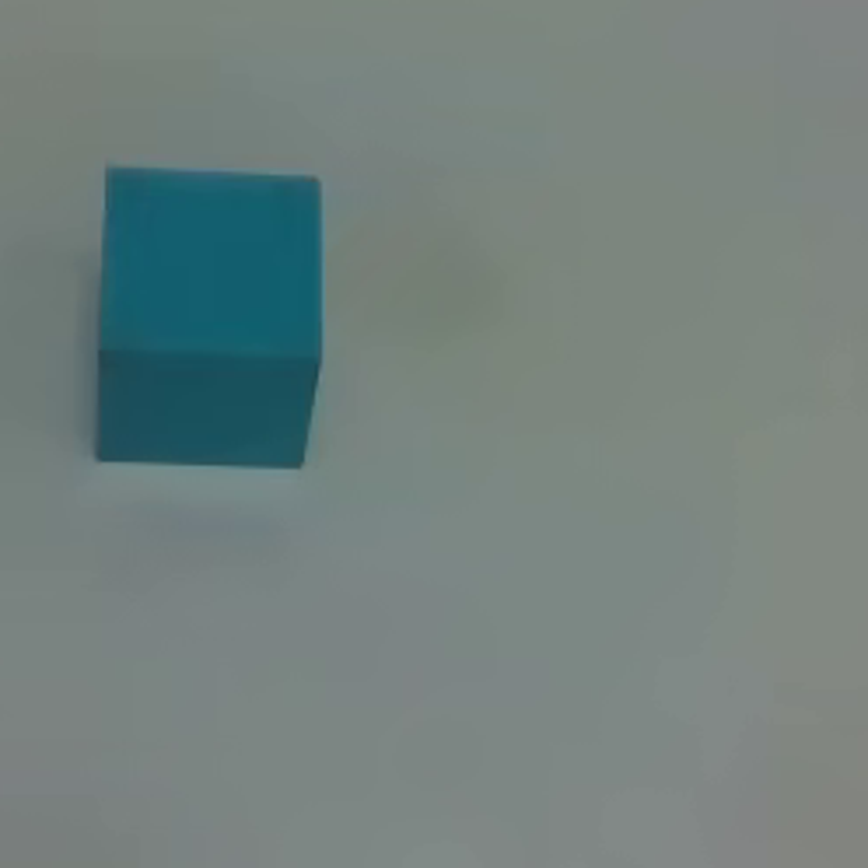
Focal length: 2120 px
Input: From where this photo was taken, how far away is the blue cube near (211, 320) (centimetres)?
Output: It's roughly 36.3 cm from the lens.
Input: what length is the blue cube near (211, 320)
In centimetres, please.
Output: 5.4 cm, roughly.
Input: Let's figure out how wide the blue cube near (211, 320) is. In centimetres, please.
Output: Looks like 3.8 cm.
